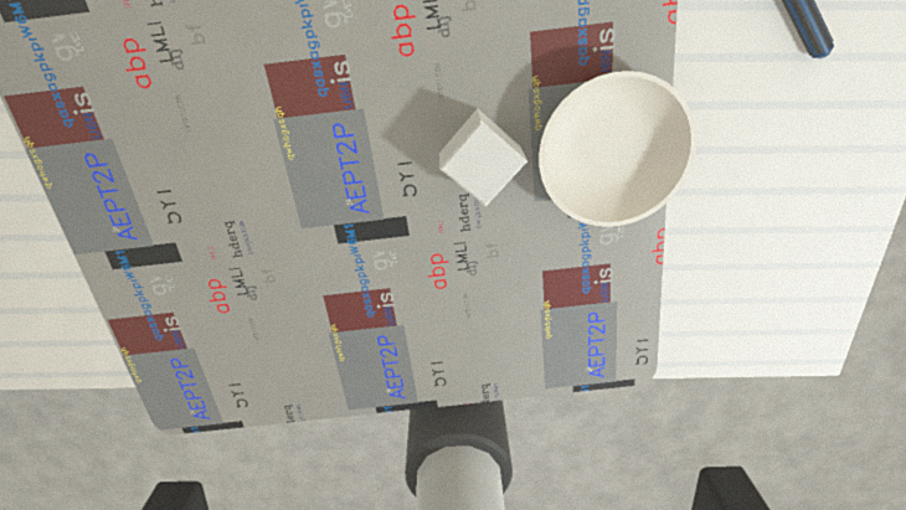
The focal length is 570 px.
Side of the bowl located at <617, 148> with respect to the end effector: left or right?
Right

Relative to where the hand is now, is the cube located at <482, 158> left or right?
Right

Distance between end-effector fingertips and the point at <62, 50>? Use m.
0.364 meters

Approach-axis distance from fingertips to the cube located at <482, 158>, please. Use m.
0.242 meters

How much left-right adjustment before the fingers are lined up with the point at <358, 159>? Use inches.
Left by 2.3 inches

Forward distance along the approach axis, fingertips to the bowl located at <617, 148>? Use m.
0.275 meters

